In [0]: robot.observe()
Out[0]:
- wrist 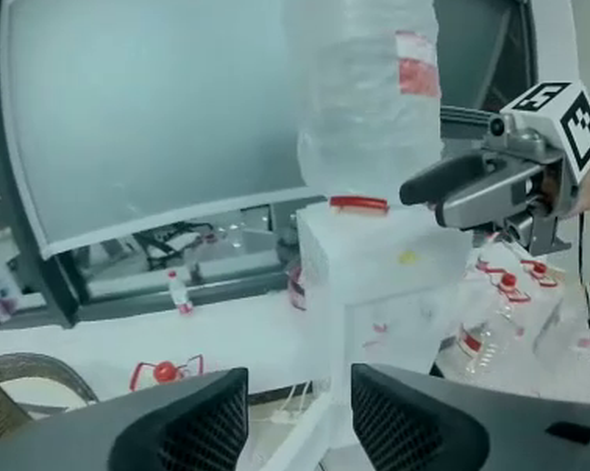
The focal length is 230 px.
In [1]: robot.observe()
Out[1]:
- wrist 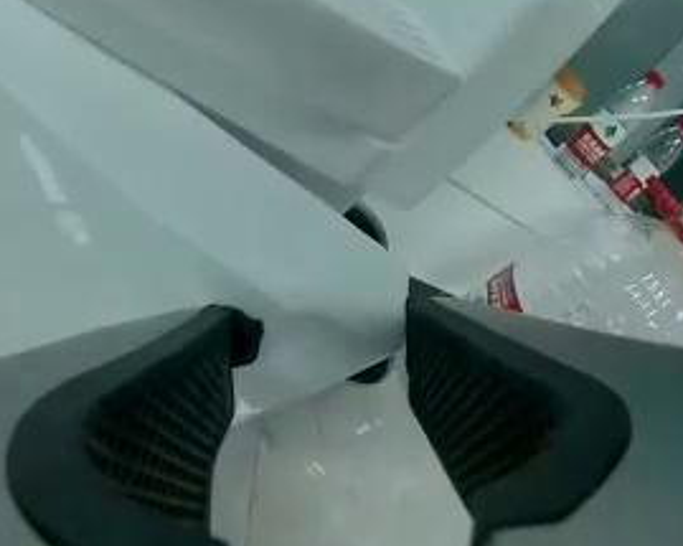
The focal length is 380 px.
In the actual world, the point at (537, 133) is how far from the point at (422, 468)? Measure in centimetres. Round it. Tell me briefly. Straight line: 54 centimeters.
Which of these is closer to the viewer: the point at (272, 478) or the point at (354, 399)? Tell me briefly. The point at (272, 478), it seems.
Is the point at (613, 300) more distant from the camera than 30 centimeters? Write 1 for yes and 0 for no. 1
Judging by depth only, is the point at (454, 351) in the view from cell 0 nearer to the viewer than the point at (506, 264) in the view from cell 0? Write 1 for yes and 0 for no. 1
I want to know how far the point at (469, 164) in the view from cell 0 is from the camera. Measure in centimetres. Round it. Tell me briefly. The camera is 22 centimeters from the point at (469, 164) in the view from cell 0.
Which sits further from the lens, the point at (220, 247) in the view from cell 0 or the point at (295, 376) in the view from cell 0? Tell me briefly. the point at (220, 247) in the view from cell 0
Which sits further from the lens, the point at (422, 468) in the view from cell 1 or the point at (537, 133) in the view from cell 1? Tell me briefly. It's the point at (422, 468) in the view from cell 1.
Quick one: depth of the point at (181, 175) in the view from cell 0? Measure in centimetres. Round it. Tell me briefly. Approximately 88 centimeters.
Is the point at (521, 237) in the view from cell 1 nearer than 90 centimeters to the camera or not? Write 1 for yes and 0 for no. 1
